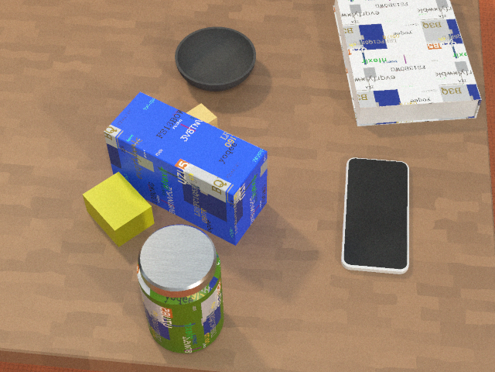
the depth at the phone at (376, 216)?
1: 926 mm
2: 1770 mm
1
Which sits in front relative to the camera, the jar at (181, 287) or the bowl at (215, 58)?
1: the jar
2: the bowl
1
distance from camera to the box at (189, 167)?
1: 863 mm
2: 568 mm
1
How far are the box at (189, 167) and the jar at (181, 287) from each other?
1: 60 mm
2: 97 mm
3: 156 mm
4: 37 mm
3
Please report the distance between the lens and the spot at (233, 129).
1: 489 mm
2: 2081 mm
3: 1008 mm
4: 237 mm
3
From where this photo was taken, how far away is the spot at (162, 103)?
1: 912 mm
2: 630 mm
1
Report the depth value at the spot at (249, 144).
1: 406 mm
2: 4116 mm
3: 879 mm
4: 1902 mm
3
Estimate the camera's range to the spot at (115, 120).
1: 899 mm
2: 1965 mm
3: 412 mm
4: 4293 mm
1
